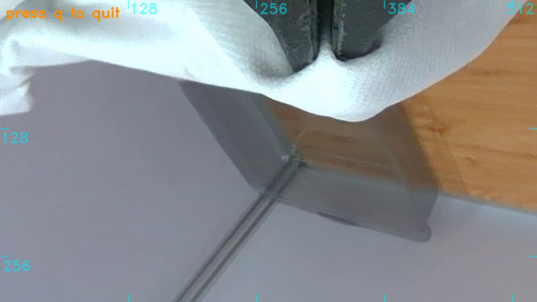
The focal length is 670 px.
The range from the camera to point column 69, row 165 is 104 cm.
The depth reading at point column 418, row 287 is 98 cm.
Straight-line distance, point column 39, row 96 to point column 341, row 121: 46 cm.
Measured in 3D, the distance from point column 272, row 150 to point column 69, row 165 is 40 cm.
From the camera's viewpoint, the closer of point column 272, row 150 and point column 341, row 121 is point column 341, row 121.
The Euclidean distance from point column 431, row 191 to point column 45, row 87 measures 61 cm.
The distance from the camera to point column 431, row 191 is 107 cm.
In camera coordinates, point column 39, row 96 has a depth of 100 cm.
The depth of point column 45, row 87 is 100 cm.
